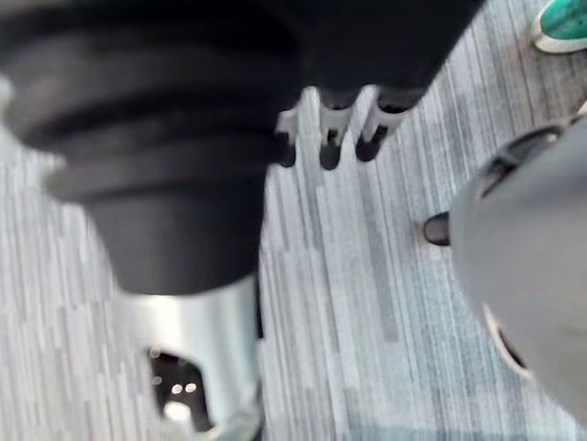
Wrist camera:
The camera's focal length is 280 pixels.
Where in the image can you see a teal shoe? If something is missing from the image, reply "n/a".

column 564, row 22

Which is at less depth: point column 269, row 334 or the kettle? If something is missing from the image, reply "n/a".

n/a

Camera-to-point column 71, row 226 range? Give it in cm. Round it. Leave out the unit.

88

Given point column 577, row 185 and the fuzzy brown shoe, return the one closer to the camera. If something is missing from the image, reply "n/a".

n/a

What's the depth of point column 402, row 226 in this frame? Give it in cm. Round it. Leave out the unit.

53

